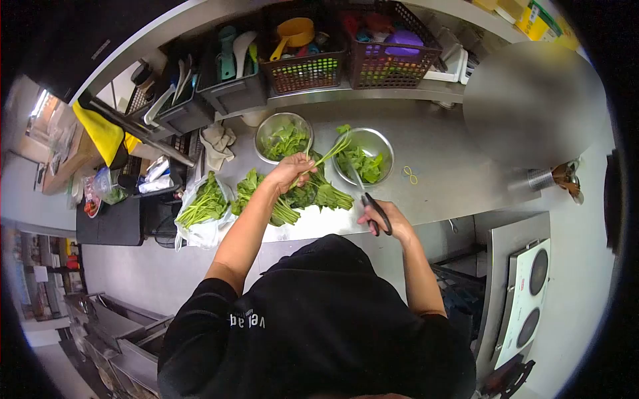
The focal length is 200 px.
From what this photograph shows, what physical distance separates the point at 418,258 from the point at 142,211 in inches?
55.93

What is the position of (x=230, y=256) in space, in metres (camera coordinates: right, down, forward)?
(-0.154, 0.105, 0.366)

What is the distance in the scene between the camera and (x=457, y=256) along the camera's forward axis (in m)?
1.37

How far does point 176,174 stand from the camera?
0.66m

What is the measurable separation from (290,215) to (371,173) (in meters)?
0.29

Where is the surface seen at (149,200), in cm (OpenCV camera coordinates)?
(-98.4, -1.0, 97.0)

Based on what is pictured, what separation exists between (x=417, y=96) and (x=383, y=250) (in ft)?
3.55

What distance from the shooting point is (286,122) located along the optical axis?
682 millimetres

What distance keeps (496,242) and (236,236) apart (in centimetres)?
89.5

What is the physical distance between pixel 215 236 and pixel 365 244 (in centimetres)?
122.1

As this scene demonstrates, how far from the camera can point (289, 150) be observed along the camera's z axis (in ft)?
2.21

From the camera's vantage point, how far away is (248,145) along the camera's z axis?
69.7 cm

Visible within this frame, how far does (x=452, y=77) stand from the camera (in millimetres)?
369

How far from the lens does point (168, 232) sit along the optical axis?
100.8 cm

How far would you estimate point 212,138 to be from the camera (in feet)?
2.19

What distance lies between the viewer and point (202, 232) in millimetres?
623

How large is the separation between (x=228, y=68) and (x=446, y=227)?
162.7 cm

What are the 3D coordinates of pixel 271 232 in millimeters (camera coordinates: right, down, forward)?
(-180, 143, 951)
